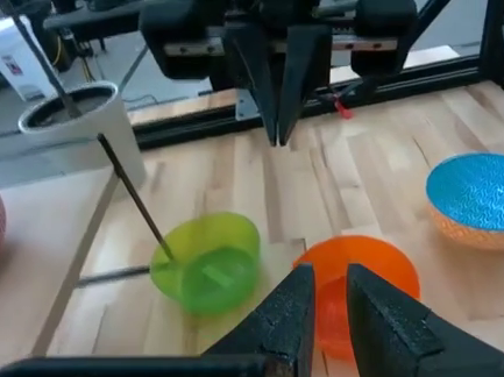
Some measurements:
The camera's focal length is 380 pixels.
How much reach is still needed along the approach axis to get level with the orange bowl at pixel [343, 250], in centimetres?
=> 24.6cm
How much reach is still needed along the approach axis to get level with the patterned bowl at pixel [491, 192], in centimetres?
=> 28.1cm
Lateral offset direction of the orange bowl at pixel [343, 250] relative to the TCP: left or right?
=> Right
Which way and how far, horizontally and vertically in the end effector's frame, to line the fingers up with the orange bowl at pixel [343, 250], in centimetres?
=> Right 3.6cm, then down 10.9cm
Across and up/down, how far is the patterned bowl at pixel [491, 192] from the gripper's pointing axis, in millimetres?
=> Right 193mm, then down 58mm
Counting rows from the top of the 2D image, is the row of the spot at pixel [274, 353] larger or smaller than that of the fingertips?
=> Larger
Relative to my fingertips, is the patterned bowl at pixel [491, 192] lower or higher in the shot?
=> Higher
